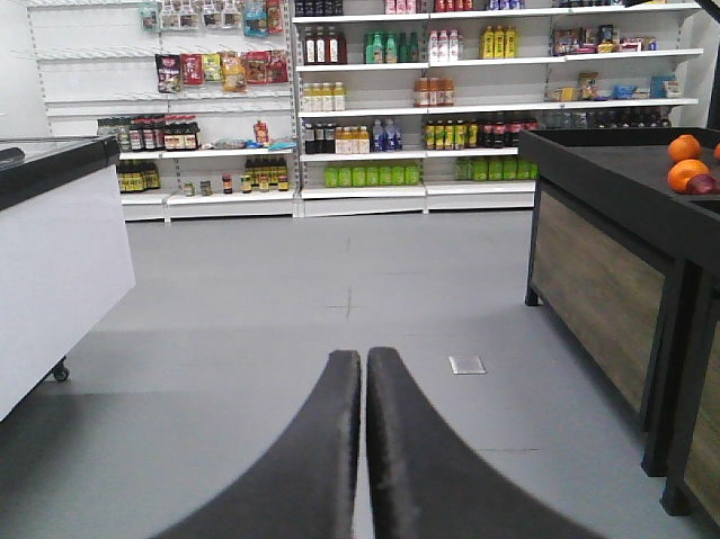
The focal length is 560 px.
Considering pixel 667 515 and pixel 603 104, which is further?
pixel 603 104

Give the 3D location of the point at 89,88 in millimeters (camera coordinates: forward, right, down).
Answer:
(3990, -1938, -1304)

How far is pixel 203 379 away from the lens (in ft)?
6.444

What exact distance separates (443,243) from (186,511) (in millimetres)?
2230

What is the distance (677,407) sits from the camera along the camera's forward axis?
135.6 cm

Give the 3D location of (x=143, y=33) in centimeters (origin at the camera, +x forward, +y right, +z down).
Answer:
(384.9, -150.1, -164.6)

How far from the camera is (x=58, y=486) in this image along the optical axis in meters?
1.499

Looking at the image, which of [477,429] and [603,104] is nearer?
[477,429]

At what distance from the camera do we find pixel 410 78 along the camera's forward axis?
395.3 cm

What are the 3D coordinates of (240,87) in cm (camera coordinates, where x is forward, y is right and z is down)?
(395.4, -85.3, -130.5)

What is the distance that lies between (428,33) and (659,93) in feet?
5.400

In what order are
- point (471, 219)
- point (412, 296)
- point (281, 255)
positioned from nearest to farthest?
point (412, 296) < point (281, 255) < point (471, 219)

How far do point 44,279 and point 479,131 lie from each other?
3156 millimetres

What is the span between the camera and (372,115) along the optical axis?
3.929 meters

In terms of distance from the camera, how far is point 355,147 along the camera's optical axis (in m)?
3.840

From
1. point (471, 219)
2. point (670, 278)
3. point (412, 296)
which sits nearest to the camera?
point (670, 278)

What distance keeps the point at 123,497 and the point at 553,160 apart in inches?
63.22

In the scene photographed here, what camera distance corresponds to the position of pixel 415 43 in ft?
12.613

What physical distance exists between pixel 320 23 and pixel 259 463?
4022mm

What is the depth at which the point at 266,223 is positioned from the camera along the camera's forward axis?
3848 millimetres

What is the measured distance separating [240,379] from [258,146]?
7.630ft

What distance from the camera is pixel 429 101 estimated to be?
3825 millimetres

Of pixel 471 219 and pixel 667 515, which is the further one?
pixel 471 219
